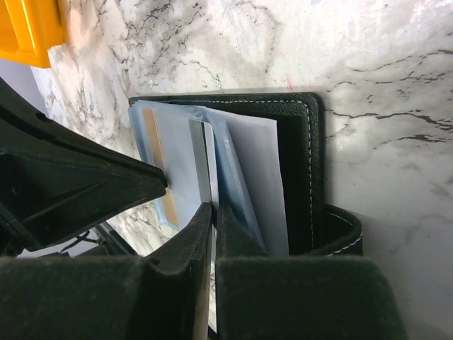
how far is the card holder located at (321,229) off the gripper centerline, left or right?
3.9 cm to the right.

